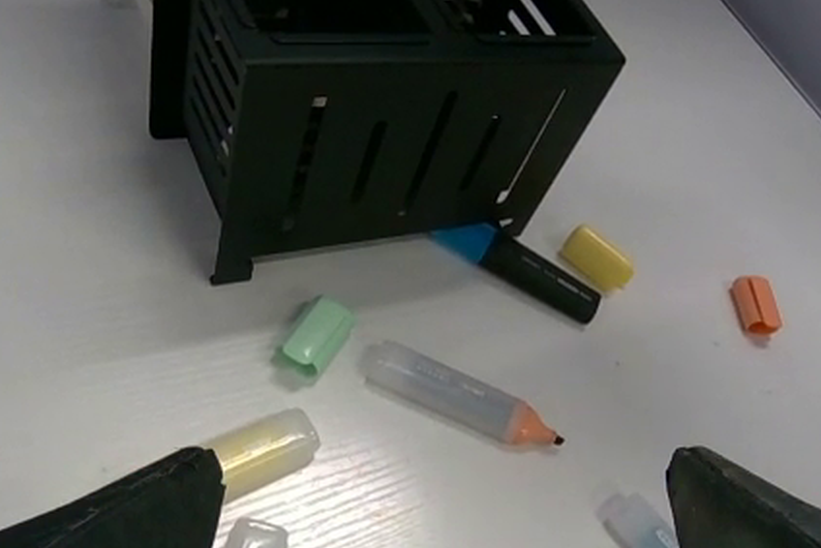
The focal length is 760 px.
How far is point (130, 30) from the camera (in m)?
0.431
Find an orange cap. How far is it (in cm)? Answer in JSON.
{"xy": [752, 295], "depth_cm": 49.3}
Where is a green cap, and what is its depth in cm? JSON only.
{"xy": [318, 337], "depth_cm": 35.1}
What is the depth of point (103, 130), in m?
0.385
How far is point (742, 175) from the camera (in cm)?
59.1
